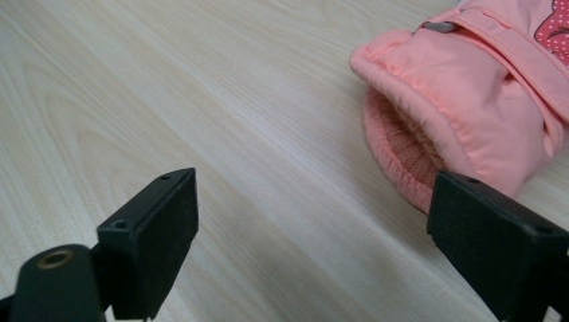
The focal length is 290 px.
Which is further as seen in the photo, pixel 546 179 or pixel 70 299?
pixel 546 179

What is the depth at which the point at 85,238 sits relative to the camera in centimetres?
13.4

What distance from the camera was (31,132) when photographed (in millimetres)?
167

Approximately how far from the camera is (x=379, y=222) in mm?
129

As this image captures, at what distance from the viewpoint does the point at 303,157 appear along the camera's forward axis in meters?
0.148

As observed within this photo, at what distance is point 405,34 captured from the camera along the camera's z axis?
131mm

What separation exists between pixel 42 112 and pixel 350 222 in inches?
7.44

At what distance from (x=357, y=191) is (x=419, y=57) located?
0.205 feet

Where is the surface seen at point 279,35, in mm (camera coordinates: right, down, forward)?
(-3, -84, 195)

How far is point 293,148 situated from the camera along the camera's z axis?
0.495 ft

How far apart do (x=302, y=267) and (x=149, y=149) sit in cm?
10.0

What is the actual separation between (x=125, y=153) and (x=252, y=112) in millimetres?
72

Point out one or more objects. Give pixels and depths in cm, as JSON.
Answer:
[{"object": "pink ski glove", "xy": [471, 113], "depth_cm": 9.8}]

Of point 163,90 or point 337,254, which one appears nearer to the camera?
point 337,254

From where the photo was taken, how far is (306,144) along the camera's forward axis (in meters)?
0.151

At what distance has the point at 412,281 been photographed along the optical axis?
116 millimetres

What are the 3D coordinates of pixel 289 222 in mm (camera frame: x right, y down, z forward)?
(2, 28, 132)

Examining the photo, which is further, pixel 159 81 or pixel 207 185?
pixel 159 81
